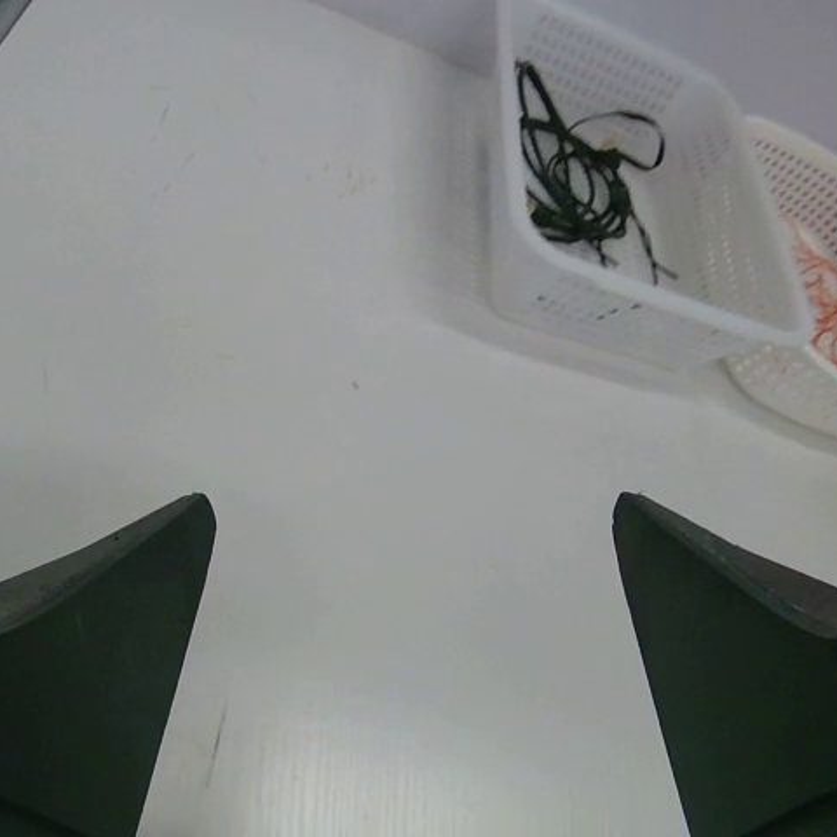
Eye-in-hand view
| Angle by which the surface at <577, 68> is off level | 75 deg |
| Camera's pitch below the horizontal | 53 deg |
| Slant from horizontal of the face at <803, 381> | 70 deg |
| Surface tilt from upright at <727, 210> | 11 deg |
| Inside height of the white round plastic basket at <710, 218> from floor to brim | 3.8 inches |
